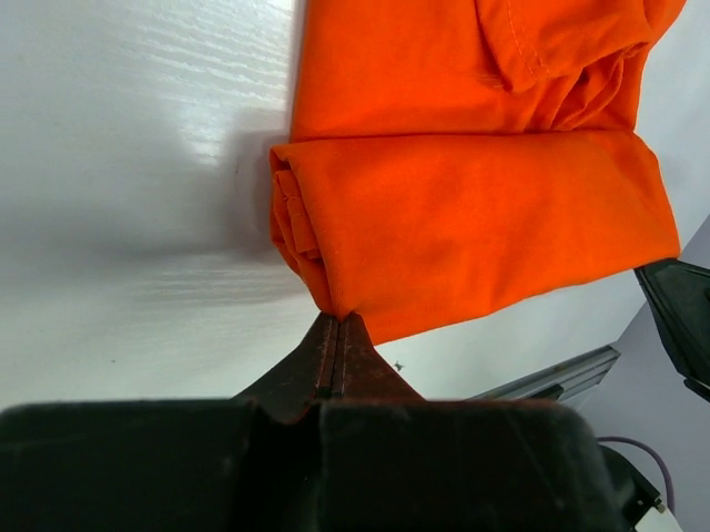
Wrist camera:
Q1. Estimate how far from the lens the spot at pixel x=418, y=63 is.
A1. 6.2 inches

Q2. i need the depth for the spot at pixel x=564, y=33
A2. 6.9 inches

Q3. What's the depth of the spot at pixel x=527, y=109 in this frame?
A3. 7.9 inches

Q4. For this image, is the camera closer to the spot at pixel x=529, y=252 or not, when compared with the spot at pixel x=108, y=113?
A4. nope

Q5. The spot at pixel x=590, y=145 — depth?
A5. 8.4 inches

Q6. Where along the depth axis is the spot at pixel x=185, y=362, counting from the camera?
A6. 6.9 inches

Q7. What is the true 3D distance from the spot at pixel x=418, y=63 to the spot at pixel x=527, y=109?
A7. 2.8 inches

